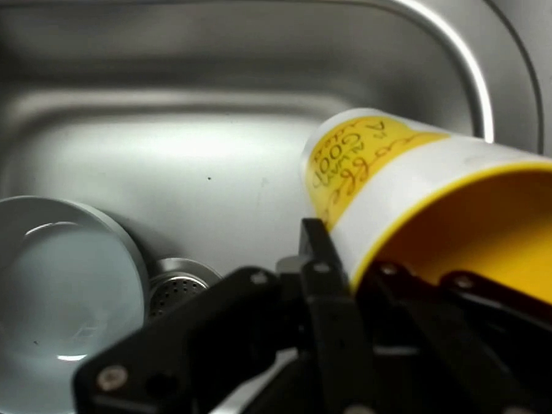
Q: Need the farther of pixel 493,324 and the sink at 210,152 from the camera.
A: The sink at 210,152, by depth.
